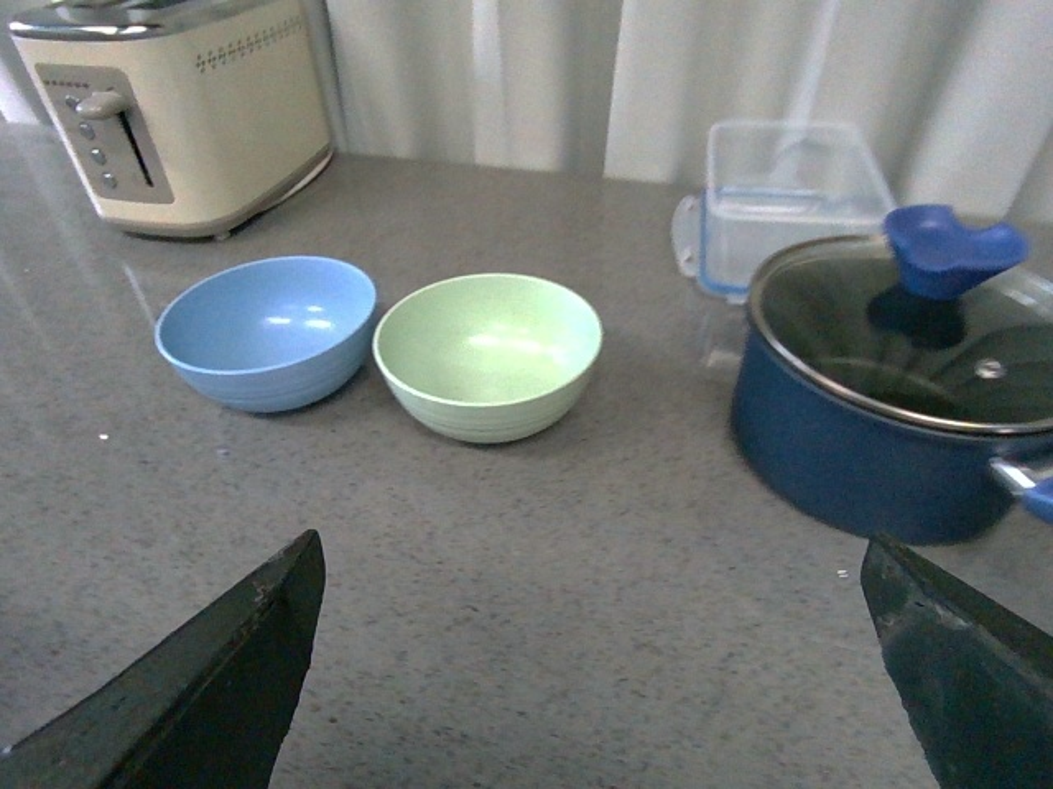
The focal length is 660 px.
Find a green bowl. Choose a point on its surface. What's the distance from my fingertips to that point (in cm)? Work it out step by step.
Where the fingertips would meet: pixel (578, 549), depth ~ 10.0 cm
Green bowl: pixel (484, 354), depth ~ 43.5 cm
Forward = object depth - fingertip depth = 43.5 - 10.0 = 33.5 cm
Right of the fingertips ~ -3.6 cm
Down from the fingertips ~ -5.5 cm
Total distance = sqrt(forward**2 + right**2 + down**2) = sqrt(33.5**2 + (-3.6)**2 + (-5.5)**2) = 34.1 cm
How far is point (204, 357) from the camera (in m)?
0.410
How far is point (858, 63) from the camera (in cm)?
57.0
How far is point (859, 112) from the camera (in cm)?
59.5
